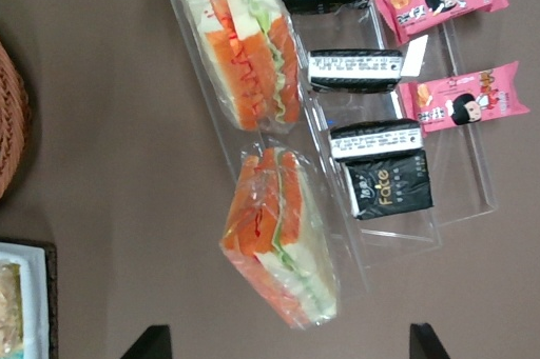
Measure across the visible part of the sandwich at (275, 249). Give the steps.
Real size ≈ 13.9 cm
Edges: (252, 155), (294, 327)
Size in the image = √((294 - 252)² + (327 - 155)²) = 177 px
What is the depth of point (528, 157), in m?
0.467
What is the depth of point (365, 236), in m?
0.486
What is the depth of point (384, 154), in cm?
32.7
